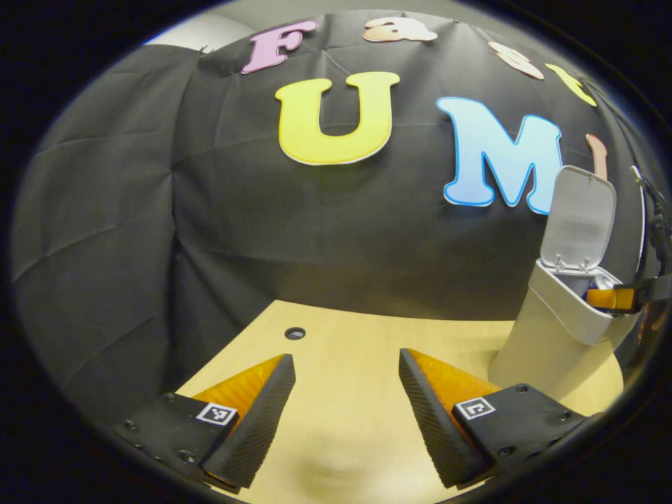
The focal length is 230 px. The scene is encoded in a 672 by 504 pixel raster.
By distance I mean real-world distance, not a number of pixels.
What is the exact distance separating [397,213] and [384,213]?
3.1cm

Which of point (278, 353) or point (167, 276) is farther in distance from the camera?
point (167, 276)

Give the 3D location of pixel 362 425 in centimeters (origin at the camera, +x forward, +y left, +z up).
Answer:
(26.9, -4.3, -33.3)

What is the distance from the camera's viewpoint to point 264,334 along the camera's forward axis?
52.5 centimetres

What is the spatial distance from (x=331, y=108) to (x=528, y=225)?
606 millimetres

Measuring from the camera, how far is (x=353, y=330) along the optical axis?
557mm

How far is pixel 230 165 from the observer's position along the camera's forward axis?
60.3 cm

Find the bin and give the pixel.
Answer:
(531, 343)

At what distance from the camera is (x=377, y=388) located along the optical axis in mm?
358

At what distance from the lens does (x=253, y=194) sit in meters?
0.607

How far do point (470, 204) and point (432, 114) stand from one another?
28.1cm

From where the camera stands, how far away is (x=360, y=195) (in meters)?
0.531

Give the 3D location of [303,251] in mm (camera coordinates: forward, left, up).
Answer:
(611, 90, 1)

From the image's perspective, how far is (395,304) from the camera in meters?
0.581

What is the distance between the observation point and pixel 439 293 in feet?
1.778

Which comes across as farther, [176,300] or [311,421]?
[176,300]

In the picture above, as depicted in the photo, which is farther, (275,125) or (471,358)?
(275,125)

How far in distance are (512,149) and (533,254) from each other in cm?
30.8
